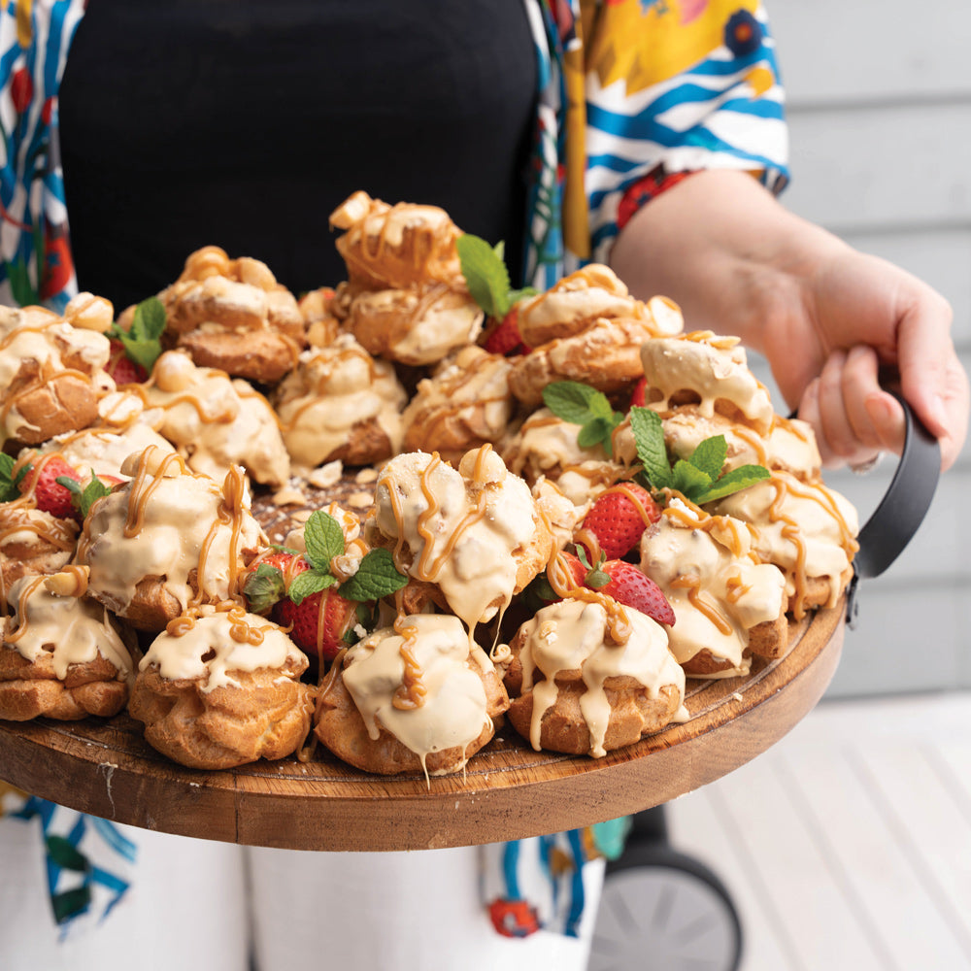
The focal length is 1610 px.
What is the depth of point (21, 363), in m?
0.658
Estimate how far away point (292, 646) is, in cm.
56.1
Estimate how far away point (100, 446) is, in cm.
65.0
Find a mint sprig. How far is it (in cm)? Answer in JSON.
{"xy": [692, 468], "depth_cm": 61.6}
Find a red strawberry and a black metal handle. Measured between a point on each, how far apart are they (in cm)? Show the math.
Red strawberry: pixel (620, 518), depth ≈ 60.5 cm
Black metal handle: pixel (897, 506), depth ≈ 64.7 cm
Difference across the image ≈ 11.5 cm
Depth difference = 64.7 - 60.5 = 4.2 cm
Straight-line distance = sqrt(difference across the image^2 + depth difference^2) = sqrt(11.5^2 + 4.2^2) = 12.2 cm
